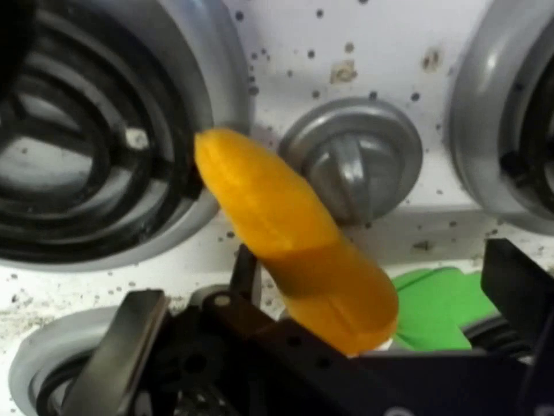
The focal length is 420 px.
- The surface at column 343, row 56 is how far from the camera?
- 11.7 centimeters, roughly.
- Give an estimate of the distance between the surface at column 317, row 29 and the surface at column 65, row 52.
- Approximately 6.6 centimeters.
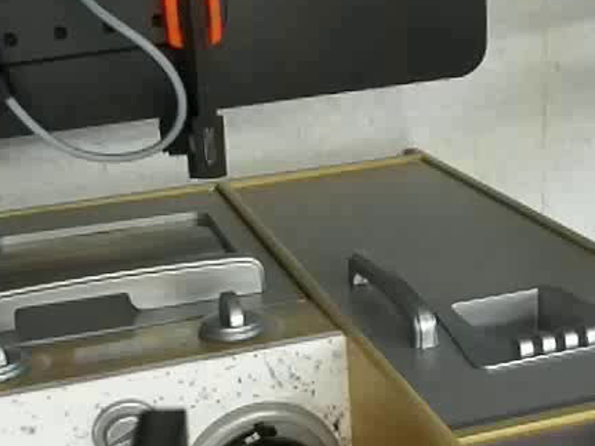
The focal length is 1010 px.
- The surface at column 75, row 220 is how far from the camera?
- 116.1 centimeters, roughly.
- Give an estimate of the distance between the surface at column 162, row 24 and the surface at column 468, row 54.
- Approximately 17.7 centimeters.
